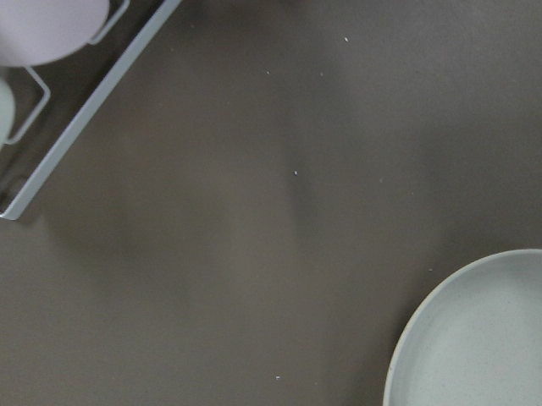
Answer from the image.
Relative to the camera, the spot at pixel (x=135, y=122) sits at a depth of 28.5 centimeters.
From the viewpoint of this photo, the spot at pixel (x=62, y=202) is 27.1 centimeters away.
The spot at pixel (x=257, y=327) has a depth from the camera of 26.3 centimeters.
